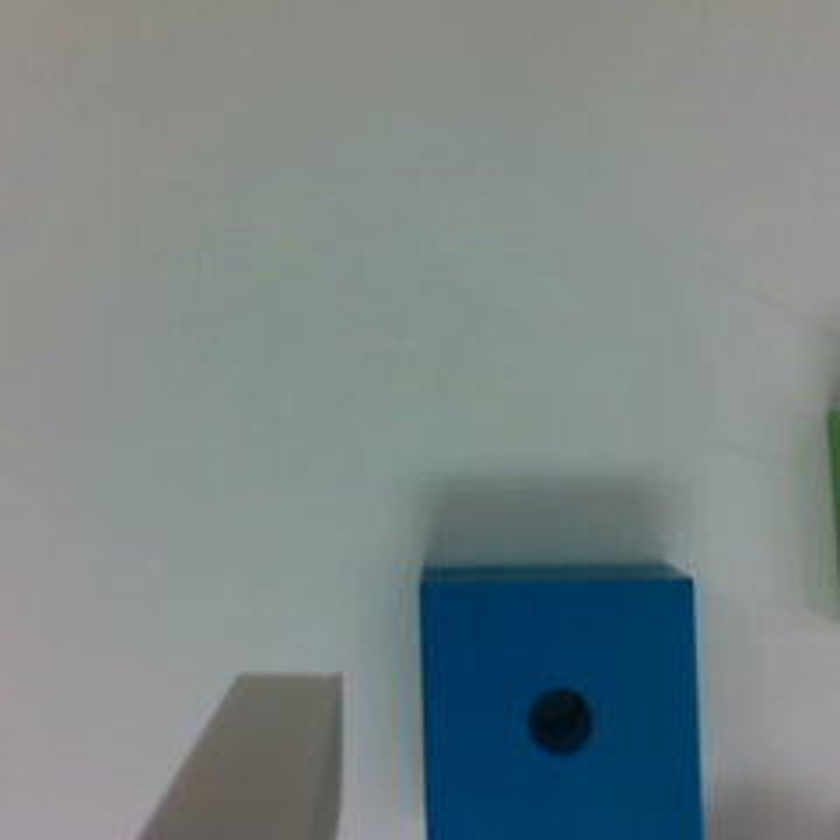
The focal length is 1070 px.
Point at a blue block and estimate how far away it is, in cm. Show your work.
Position in the image: (600, 764)
Endpoints: (426, 706), (696, 701)
Size in the image = sqrt((696 - 426)^2 + (706 - 701)^2) = 270 px
Real size ≈ 6.7 cm
Distance = focal length * real size / size in the image = 1070 * 6.7 / 270 = 26.6 cm
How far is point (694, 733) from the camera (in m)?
0.270
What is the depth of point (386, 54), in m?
0.299
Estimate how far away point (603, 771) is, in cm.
27.1
